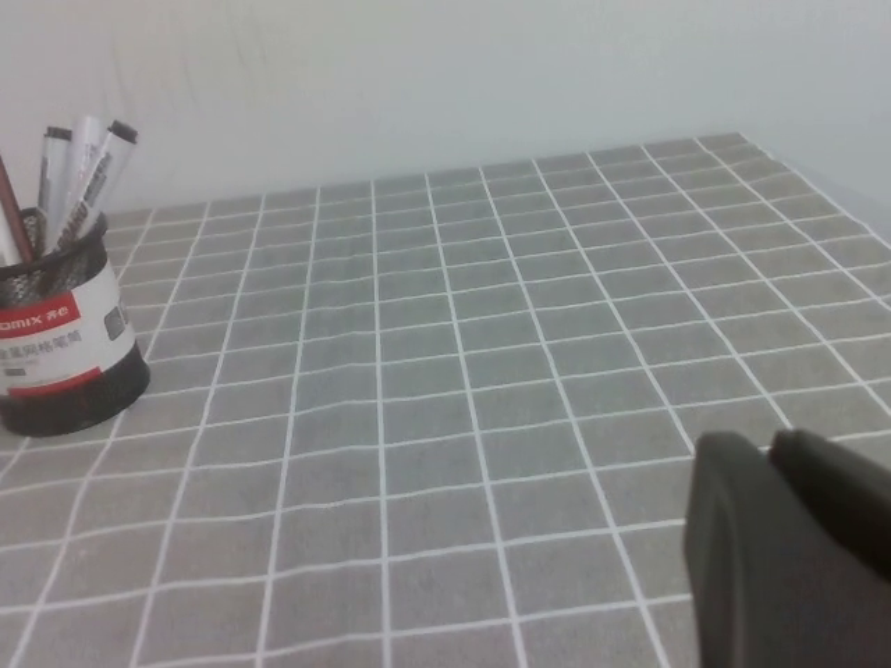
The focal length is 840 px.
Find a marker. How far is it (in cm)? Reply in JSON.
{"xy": [103, 174], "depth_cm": 46.1}
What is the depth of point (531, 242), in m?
0.605
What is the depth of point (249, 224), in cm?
70.3
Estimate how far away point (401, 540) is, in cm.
35.8
